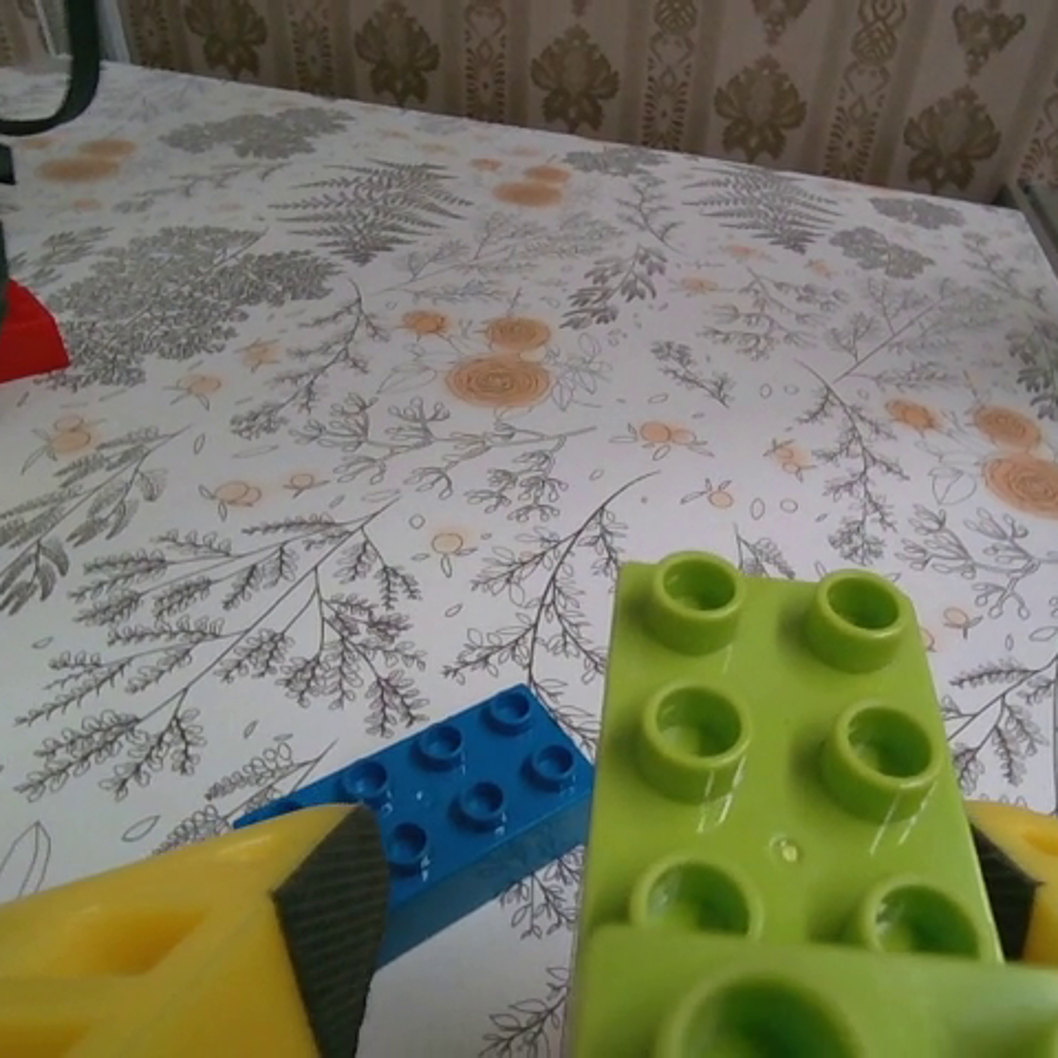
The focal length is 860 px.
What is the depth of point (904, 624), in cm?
8.2
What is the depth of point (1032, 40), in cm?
57.0
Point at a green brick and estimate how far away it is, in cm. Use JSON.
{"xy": [688, 992], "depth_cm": 4.9}
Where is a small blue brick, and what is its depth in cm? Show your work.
Location: (479, 799)
Opposite edges: (386, 749), (480, 904)
Apparent size = √((480 - 386)² + (904 - 749)²) = 181 px
Real size ≈ 3.5 cm
Distance = focal length × real size / apparent size = 860 × 3.5 / 181 = 16.6 cm
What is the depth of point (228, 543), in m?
0.241
